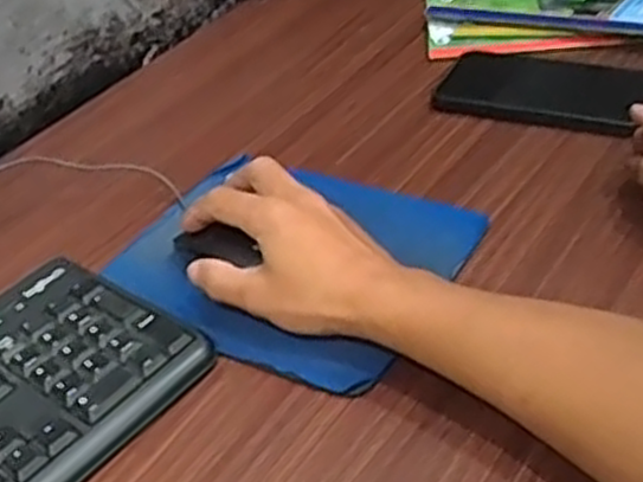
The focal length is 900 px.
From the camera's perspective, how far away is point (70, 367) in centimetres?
49.3

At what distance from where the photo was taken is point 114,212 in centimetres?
65.3

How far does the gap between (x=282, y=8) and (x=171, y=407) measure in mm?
532

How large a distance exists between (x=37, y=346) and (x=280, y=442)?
15.4 centimetres

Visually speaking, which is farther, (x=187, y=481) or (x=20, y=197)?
(x=20, y=197)

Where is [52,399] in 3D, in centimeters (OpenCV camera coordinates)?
(-14.3, 8.4, 47.8)

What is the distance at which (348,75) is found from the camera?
76.6 centimetres

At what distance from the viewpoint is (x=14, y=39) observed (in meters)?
0.76

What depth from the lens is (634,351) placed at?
1.289 feet

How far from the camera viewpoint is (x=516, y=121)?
667mm

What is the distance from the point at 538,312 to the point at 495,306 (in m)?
0.02

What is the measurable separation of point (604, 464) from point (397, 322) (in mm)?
120

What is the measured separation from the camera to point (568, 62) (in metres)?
0.71

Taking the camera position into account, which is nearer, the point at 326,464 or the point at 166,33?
the point at 326,464

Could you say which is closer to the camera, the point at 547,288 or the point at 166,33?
the point at 547,288

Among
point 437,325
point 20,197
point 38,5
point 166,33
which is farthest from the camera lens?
point 166,33

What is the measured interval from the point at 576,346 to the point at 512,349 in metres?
0.03

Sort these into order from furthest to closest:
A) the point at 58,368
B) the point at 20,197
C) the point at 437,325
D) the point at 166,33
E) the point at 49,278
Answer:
the point at 166,33 → the point at 20,197 → the point at 49,278 → the point at 58,368 → the point at 437,325

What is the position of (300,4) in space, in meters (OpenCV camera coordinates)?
(-0.022, -0.239, 0.909)

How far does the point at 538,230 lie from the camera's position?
56.5cm

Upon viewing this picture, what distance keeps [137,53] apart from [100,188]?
0.856 ft

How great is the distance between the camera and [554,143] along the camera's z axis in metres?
0.64

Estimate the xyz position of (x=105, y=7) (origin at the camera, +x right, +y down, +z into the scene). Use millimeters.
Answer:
(-198, -214, 827)
